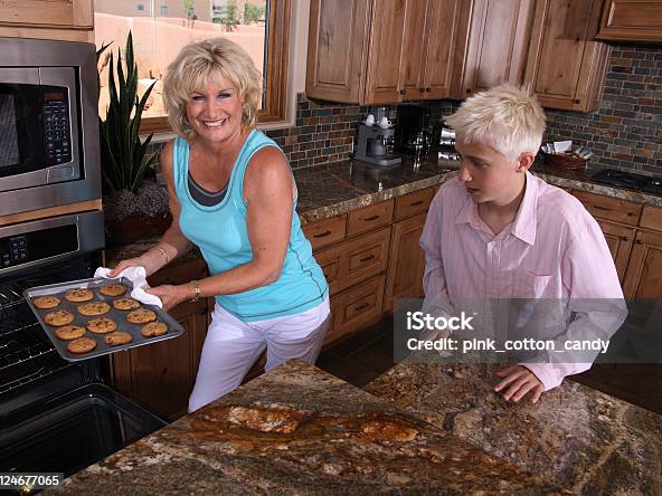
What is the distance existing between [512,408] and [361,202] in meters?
2.02

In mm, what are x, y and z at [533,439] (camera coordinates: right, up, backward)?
(360, -341, -1070)

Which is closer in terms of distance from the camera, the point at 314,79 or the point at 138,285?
the point at 138,285

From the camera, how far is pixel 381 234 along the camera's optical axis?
3.38 metres

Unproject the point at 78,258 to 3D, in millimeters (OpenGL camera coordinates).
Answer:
(-703, -30, -1682)

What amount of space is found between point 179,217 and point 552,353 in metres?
1.13

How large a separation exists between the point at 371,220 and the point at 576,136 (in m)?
1.94

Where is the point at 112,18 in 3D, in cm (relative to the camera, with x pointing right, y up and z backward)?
(-92, 96, -253)

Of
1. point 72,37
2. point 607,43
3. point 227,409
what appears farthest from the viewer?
point 607,43

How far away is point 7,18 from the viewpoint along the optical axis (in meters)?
1.33

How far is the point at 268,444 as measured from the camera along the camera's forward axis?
0.95 metres

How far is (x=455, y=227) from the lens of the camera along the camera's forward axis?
5.57 feet

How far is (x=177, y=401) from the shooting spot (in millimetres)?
2423

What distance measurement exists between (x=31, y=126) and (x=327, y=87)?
7.23 ft

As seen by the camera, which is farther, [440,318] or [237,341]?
[237,341]

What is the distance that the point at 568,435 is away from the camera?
43.0 inches

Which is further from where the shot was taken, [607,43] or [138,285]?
[607,43]

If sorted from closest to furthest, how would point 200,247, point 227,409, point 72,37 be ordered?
1. point 227,409
2. point 72,37
3. point 200,247

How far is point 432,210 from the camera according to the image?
1807 mm

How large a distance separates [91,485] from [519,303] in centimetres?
117

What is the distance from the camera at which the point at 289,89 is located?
344 centimetres

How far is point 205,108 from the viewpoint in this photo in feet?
5.17

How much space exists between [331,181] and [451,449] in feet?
8.24
